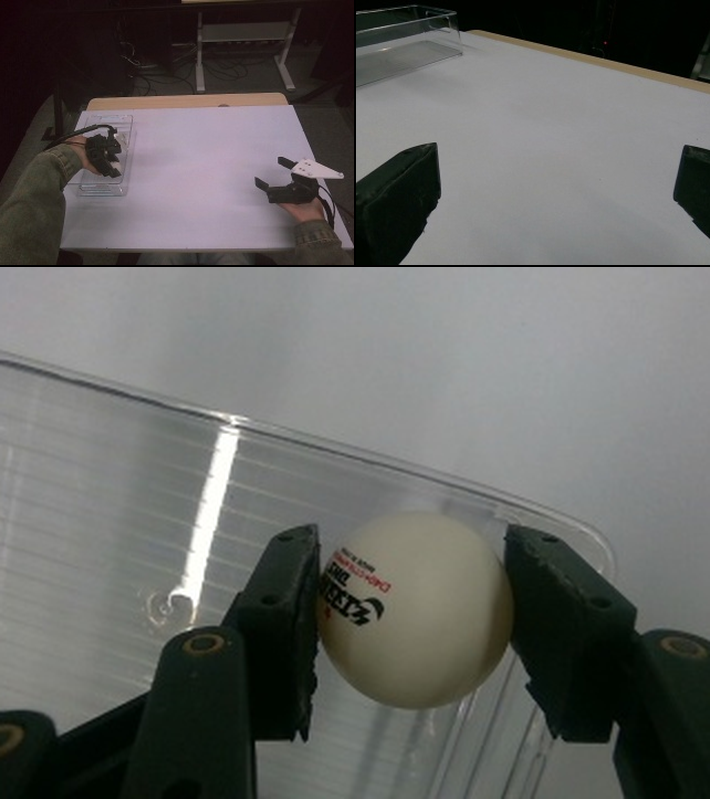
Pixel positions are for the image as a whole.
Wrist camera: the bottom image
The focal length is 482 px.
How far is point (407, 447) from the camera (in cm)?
18.2
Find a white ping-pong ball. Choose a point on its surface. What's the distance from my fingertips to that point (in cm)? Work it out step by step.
Where the fingertips would meet: at (414, 560), depth ≈ 11.2 cm
White ping-pong ball: at (411, 609), depth ≈ 7.5 cm
Ahead = object depth - fingertip depth = 7.5 - 11.2 = -3.7 cm
Right of the fingertips ≈ -0.4 cm
Down from the fingertips ≈ 0.5 cm
Total distance = √(ahead² + right² + down²) = √((-3.7)² + (-0.4)² + 0.5²) = 3.8 cm
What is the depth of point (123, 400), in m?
0.19
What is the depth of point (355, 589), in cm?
7.9
